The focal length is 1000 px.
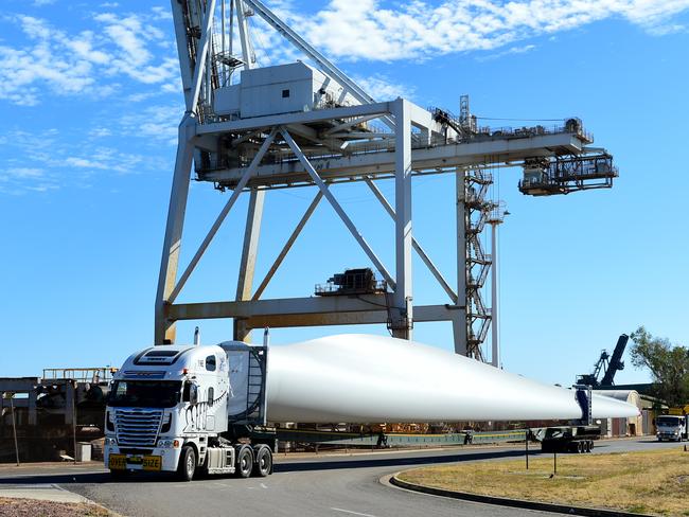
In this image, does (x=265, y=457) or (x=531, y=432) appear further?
(x=531, y=432)

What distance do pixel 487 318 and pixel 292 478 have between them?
51386mm

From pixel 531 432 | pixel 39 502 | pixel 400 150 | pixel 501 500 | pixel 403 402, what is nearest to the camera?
pixel 39 502

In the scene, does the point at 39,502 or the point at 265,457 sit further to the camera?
the point at 265,457

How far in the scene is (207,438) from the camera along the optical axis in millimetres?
26891

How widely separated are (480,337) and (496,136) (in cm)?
2359

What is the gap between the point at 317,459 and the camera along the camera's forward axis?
1660 inches

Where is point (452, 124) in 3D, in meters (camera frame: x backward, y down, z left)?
(-61.22, -8.17, -6.56)

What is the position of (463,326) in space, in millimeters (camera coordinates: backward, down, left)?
(-67188, 4572, -7975)

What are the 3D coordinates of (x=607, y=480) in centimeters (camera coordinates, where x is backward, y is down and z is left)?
(-2792, 617, -732)

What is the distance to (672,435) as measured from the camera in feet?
225

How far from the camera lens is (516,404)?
4519 centimetres

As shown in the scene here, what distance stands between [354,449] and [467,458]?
397 inches

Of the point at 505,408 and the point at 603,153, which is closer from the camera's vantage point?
the point at 505,408

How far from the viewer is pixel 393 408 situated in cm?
3756

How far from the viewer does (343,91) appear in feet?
205

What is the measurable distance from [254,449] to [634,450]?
28414mm

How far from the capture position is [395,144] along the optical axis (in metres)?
56.5

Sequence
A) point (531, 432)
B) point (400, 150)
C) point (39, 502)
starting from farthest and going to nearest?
point (400, 150), point (531, 432), point (39, 502)

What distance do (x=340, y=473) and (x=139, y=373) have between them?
357 inches

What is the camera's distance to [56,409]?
4612 cm

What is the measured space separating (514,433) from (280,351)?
17.2 meters

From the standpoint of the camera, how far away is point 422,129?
60125mm
